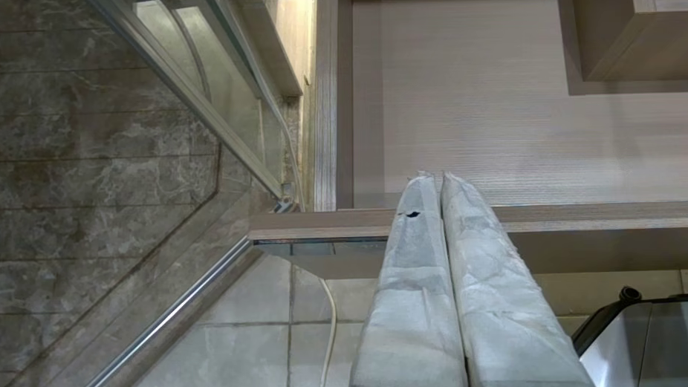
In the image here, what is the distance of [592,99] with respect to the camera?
497 millimetres

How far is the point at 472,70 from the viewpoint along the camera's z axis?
1.717 feet

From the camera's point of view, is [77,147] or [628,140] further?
[77,147]

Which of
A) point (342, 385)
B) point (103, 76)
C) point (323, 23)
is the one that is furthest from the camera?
point (103, 76)

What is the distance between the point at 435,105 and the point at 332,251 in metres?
0.278

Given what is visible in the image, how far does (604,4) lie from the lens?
17.62 inches

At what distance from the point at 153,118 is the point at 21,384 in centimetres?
45.1

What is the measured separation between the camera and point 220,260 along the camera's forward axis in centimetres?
74.5

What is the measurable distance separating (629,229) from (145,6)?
352 mm

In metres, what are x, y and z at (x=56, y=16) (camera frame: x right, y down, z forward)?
(-0.510, -0.316, 0.946)

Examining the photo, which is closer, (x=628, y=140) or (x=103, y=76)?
(x=628, y=140)

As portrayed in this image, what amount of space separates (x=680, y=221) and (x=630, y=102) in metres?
0.290

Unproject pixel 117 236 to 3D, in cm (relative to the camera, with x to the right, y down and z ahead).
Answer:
(-34.5, 6.8, 78.7)

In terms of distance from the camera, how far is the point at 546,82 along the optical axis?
509mm

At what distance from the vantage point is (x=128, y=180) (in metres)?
0.819

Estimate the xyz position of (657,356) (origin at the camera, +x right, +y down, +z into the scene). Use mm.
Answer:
(307, 160, 441)

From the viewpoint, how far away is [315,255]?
0.303 meters

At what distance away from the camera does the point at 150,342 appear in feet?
2.316

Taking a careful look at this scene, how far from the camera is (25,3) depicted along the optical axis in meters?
0.965

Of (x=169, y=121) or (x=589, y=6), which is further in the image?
(x=169, y=121)

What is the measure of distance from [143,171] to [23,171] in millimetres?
203

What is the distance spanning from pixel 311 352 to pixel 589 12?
567mm

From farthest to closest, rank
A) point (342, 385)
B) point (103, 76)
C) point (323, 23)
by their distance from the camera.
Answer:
point (103, 76) > point (342, 385) > point (323, 23)
